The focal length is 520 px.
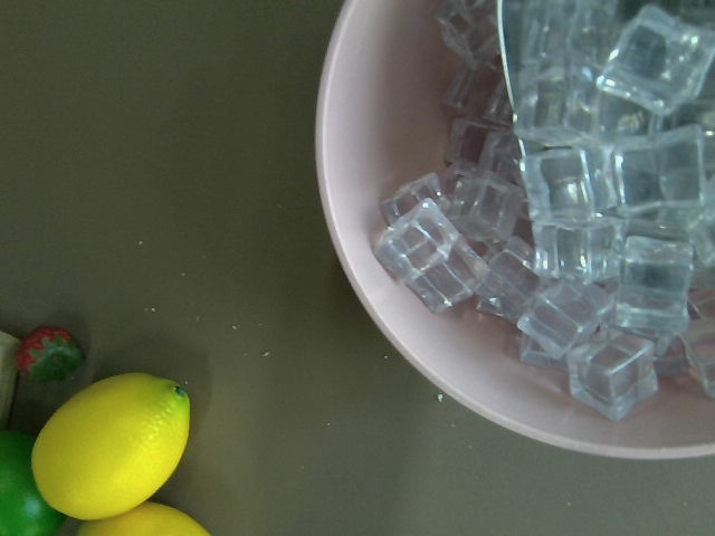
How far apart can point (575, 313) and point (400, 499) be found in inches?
6.34

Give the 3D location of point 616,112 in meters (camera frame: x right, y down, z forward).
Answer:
(0.085, -0.051, 0.171)

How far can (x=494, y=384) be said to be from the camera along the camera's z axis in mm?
192

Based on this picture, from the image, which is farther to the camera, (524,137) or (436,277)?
(436,277)

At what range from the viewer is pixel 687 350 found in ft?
0.611

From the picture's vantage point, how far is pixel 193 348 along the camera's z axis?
302 millimetres

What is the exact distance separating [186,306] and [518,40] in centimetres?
22.3

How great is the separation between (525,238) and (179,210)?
0.192 metres

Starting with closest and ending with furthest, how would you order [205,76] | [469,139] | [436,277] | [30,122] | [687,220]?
[687,220] < [436,277] < [469,139] < [205,76] < [30,122]

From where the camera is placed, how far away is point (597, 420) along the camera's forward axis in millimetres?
182

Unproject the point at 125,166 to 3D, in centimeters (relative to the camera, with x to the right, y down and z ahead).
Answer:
(-13.5, -5.8, 30.0)

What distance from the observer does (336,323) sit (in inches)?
11.13

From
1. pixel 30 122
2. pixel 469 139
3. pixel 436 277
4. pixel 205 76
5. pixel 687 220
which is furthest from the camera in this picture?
pixel 30 122

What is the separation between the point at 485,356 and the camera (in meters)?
0.210

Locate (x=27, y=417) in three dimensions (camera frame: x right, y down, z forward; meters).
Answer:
(-0.213, 0.097, 0.330)

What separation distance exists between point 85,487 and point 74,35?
248 mm

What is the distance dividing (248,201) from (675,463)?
0.848ft

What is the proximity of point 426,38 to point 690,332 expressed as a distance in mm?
152

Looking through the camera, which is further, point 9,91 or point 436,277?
point 9,91

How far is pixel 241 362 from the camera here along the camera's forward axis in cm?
29.6

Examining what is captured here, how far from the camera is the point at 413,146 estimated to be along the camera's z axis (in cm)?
23.2

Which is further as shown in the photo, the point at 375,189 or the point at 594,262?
the point at 375,189

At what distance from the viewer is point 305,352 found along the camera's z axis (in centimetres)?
28.8
